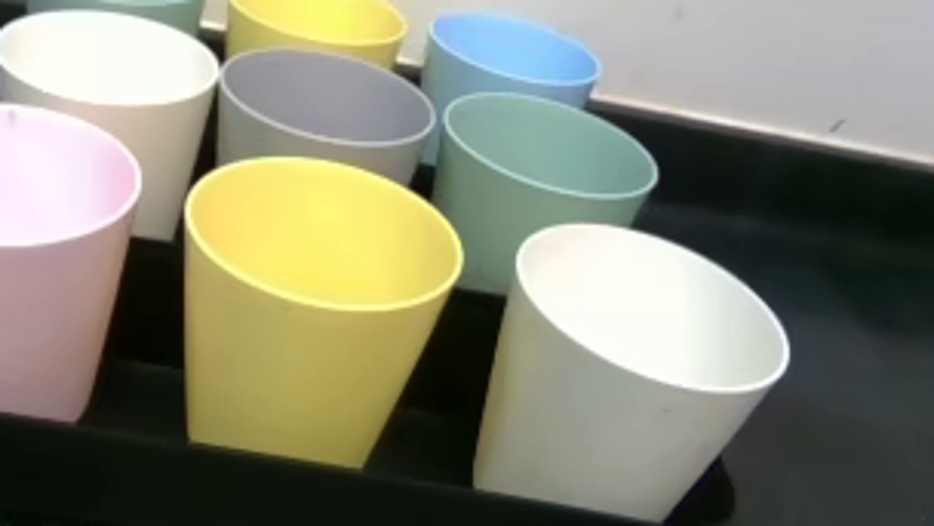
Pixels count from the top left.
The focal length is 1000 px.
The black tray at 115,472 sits 26.7 centimetres from the camera.
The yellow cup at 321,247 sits 31.2 centimetres from the camera.
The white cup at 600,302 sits 29.5 centimetres from the camera.
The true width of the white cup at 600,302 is 6.5 centimetres.
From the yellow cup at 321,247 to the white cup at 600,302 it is 8.6 centimetres.
